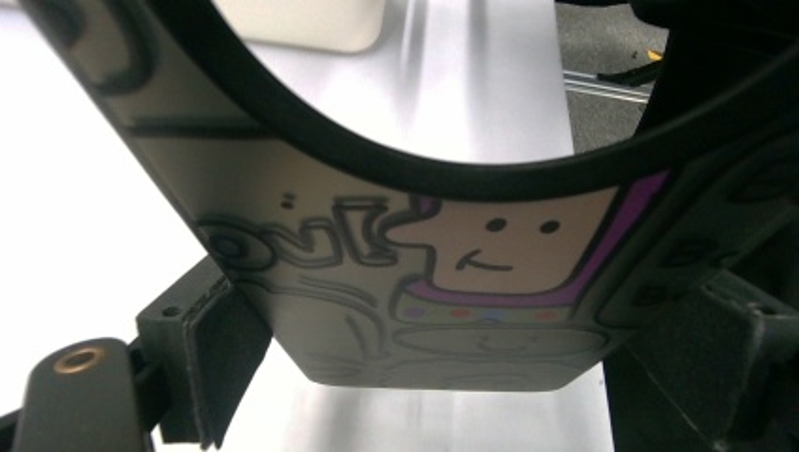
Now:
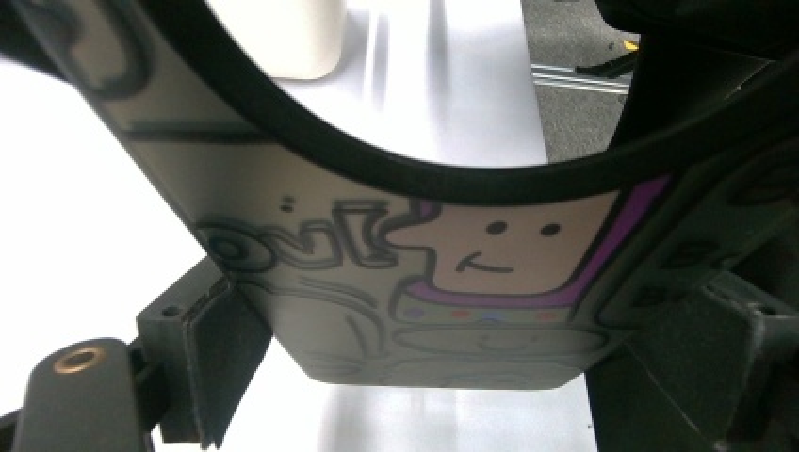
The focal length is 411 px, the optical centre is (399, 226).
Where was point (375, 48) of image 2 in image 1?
[413, 23]
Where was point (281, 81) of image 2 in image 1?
[322, 53]
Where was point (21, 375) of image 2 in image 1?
[77, 300]
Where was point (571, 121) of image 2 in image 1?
[590, 127]
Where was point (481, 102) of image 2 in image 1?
[513, 84]
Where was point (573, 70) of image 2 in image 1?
[595, 77]
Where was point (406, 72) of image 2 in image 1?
[441, 52]
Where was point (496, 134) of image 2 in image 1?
[526, 115]
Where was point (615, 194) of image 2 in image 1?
on the gripper
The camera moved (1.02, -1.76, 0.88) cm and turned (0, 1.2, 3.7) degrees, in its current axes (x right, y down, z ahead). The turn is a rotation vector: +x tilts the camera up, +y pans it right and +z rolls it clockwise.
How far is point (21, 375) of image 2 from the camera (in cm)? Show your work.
In image 1: (77, 300)
Lens distortion: small
Without the rotation = (77, 300) rotated by (0, -1.2, -3.7) degrees = (68, 322)
Disparity in y = 322 − 375 = -53 px
Pixels from centre = 322 − 226 = 96 px
Depth = (focal length × move down − pixels from centre × move ahead) / disparity = (411 × (-1.76) − 96 × 0.88) / (-53) = (-723.36 − 84.48) / (-53) = -807.84 / (-53) = 15.2 cm
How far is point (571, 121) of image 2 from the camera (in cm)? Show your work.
In image 1: (590, 127)
Lens distortion: small
Without the rotation = (590, 127) rotated by (0, -1.2, -3.7) degrees = (573, 116)
Disparity in y = 116 − 121 = -5 px, too small to triangulate
Estimated depth ≈ 117.7 cm
